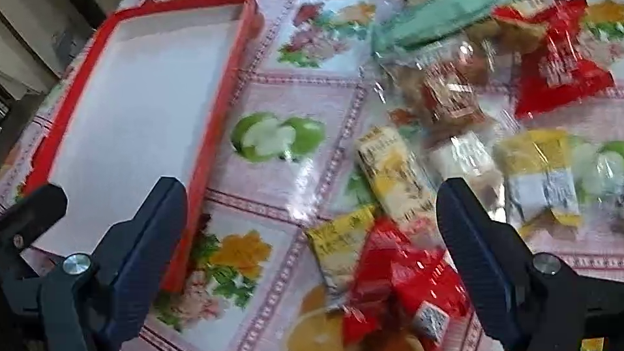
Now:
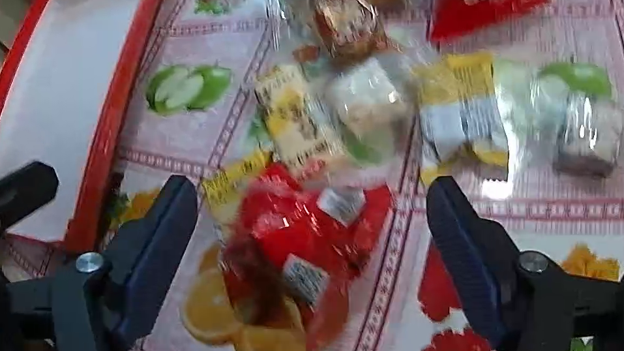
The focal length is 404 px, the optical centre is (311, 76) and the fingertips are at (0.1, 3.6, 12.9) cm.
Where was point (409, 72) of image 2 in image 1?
[500, 144]
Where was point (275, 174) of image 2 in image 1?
[390, 230]
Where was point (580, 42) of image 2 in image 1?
out of view
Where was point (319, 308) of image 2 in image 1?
[439, 344]
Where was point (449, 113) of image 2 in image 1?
[534, 182]
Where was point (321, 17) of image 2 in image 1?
[428, 90]
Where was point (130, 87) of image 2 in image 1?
[219, 132]
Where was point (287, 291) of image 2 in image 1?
[413, 331]
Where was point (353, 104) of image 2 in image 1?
[456, 171]
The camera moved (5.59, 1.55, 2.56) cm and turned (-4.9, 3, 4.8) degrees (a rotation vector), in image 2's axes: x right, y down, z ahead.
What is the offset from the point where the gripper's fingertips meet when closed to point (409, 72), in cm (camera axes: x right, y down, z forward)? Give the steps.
Match in image 1: (500, 144)
Lens distortion: too large to triangulate
Depth by eye ≈ 22.3 cm
Right of the camera = (x - centre x) * depth / focal length = (409 - 311) * 22.3 / 404 = 5.4 cm
Down from the camera = (y - centre y) * depth / focal length = (72 - 76) * 22.3 / 404 = -0.2 cm
Offset = (right, down, depth) - fingertips = (5.4, -0.2, 22.3) - (0.1, 3.6, 12.9) = (5.3, -3.8, 9.4) cm
Between the fingers? no
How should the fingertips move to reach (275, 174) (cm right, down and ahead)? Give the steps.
Match in image 1: (390, 230)
Lens distortion: small
With the camera's turn undone = (390, 230) rotated by (4.9, -3, -4.8) degrees = (377, 184)
Parallax in x = 377 - 275 = 102 px
Pixels from centre = 377 - 311 = 66 px
Depth = (focal length * move right - pixels from centre * move ahead) / parallax = (404 * 5.59 - 66 * 2.56) / 102 = (2258.36 - 168.96) / 102 = 2089.4 / 102 = 20.5 cm
Right of the camera = (x - centre x) * depth / focal length = (275 - 311) * 20.5 / 404 = -1.8 cm
Down from the camera = (y - centre y) * depth / focal length = (174 - 76) * 20.5 / 404 = 5.0 cm
Offset = (right, down, depth) - fingertips = (-1.8, 5.0, 20.5) - (0.1, 3.6, 12.9) = (-1.9, 1.4, 7.6) cm
Between the fingers? no
